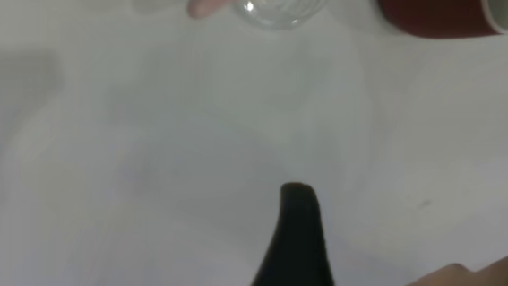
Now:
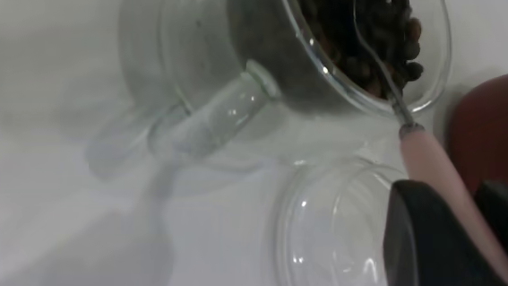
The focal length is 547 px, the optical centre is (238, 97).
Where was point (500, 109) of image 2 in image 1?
out of view
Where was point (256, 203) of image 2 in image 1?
out of view
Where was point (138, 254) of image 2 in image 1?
out of view
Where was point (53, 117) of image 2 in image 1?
out of view
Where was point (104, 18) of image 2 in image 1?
out of view
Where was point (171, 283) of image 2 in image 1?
out of view
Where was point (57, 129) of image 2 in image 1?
out of view
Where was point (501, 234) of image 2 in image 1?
on the gripper
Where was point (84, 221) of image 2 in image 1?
out of view
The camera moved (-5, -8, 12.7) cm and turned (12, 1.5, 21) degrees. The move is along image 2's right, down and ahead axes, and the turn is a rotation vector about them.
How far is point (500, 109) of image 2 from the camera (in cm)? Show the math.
Match in image 1: out of view, so can't triangulate
Depth ≈ 29.7 cm
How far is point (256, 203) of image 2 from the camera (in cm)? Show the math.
Match in image 1: out of view, so can't triangulate
Depth ≈ 23.2 cm
